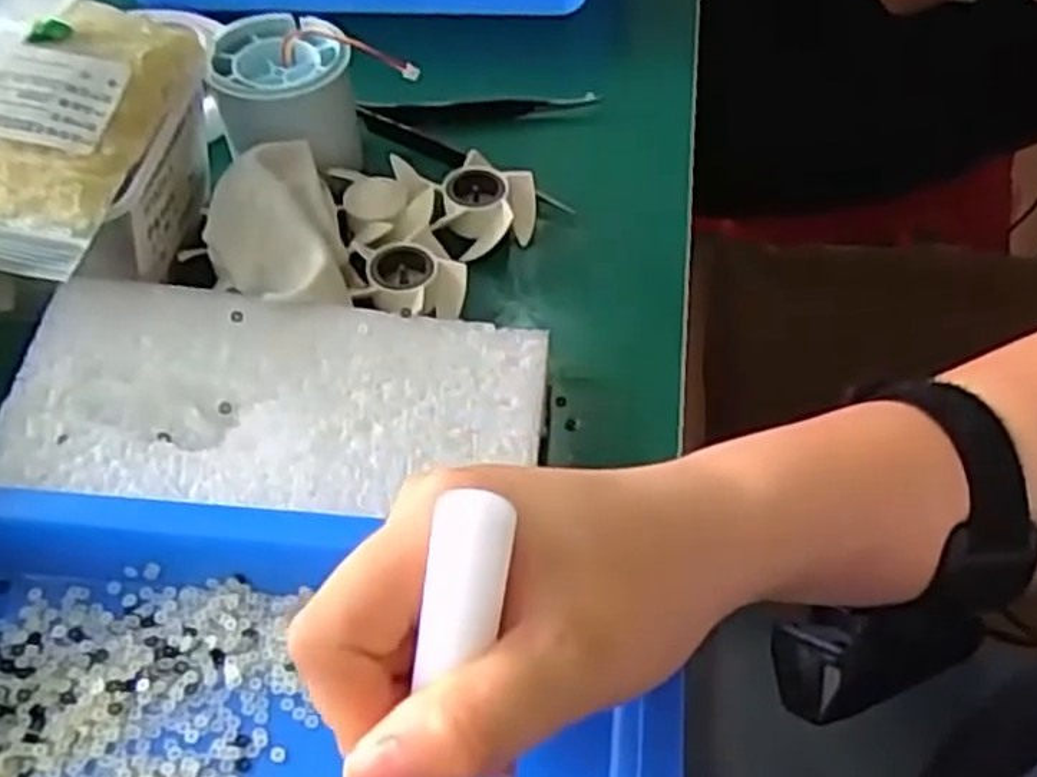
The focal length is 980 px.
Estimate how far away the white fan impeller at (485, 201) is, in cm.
38.1
